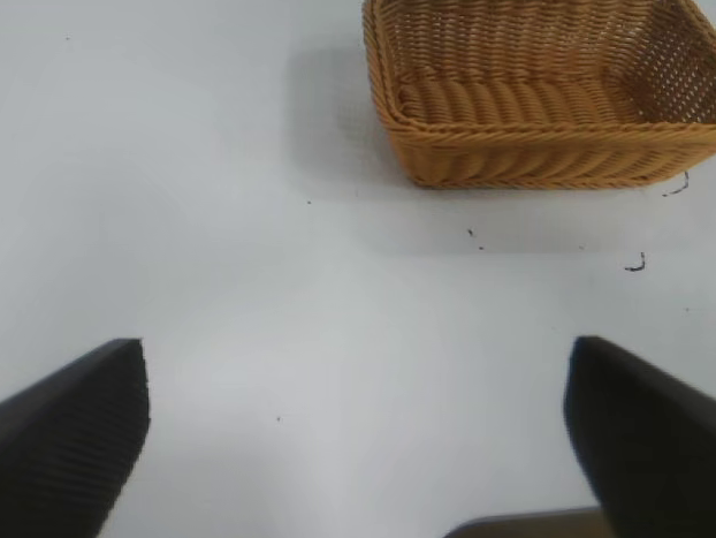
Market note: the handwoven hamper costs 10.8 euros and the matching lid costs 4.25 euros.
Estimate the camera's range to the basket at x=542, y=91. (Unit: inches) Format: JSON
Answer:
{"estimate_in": 18.1}
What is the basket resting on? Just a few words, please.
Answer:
A white, flat surface
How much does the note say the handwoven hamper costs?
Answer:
The handwoven hamper costs 10.8 euros.
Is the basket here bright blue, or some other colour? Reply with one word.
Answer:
Brown
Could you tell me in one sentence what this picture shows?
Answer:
An empty woven basket sits near the top right of a pale surface scattered with small dark marks, with blurry dark gripper fingers at the lower left and right.
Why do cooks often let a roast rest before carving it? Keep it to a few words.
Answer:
To keep the juices in
